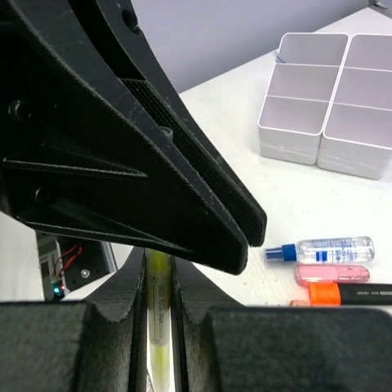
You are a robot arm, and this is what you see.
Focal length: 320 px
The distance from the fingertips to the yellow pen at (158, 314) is 0.04 m.
